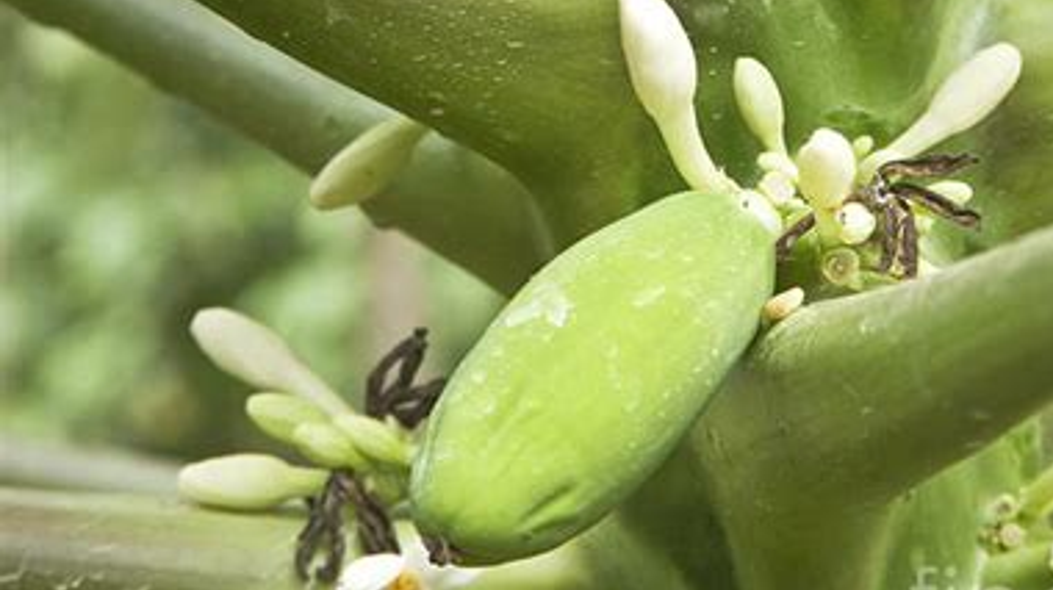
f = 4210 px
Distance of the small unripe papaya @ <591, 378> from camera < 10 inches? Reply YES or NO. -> NO.
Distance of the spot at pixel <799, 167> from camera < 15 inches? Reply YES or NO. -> NO.
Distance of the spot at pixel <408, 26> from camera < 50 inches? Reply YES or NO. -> YES.
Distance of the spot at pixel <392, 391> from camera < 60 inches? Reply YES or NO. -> YES.
